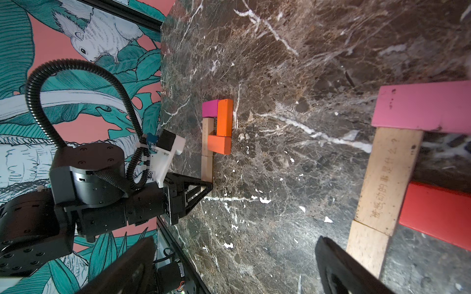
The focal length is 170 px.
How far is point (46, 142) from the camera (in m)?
0.513
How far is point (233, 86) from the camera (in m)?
0.293
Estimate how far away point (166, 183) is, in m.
0.283
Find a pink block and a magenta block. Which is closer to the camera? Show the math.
Pink block: at (423, 108), depth ~ 11.0 cm
Magenta block: at (210, 108), depth ~ 32.9 cm
Comparison: 11.0 < 32.9
Closer: pink block
